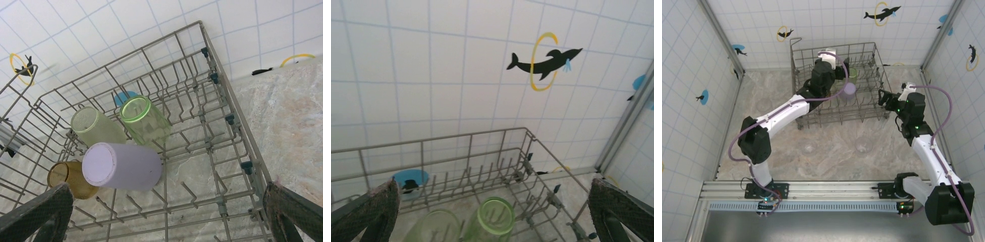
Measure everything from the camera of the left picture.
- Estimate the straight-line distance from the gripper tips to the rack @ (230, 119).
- Around 8.3 inches, I'd say.
